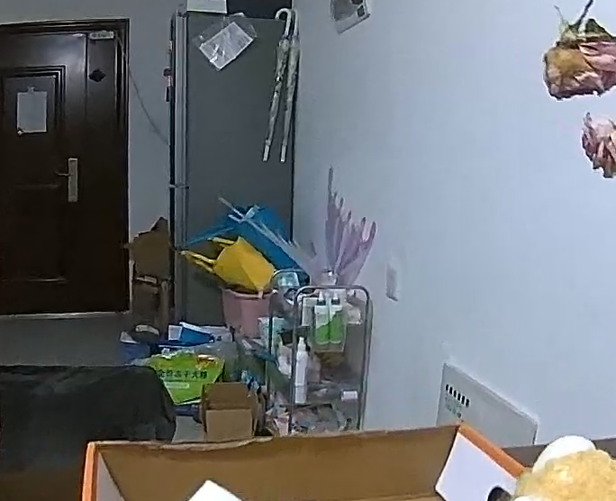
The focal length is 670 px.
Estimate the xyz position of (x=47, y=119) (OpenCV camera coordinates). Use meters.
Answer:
(-1.759, -0.966, 4.393)

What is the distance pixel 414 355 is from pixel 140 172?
10.727 ft

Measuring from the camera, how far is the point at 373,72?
214.4cm

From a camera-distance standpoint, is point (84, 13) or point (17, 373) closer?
point (17, 373)

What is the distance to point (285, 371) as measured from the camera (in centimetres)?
222.0

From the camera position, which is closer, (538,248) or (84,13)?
(538,248)

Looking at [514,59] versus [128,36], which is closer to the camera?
[514,59]

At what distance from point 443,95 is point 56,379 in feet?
3.74

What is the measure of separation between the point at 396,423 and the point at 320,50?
1.53 metres

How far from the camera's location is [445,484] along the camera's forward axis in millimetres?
567

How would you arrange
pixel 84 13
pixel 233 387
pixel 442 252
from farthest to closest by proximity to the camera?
pixel 84 13 → pixel 233 387 → pixel 442 252

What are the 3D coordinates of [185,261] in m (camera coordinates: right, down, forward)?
(-0.537, 0.045, 2.937)

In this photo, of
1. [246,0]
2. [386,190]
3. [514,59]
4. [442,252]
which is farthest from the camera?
[246,0]

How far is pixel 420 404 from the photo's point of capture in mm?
1777

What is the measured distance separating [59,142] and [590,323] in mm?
4080

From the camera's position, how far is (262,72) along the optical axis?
3021 mm

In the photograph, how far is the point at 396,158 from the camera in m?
1.98

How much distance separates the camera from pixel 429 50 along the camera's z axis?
5.693 ft

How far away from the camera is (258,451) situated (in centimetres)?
52.7

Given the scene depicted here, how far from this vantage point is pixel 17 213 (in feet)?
14.47

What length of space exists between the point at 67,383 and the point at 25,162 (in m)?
3.60

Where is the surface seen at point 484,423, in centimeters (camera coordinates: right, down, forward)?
(39.3, 36.2, 140.6)

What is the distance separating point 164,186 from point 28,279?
1.17 meters
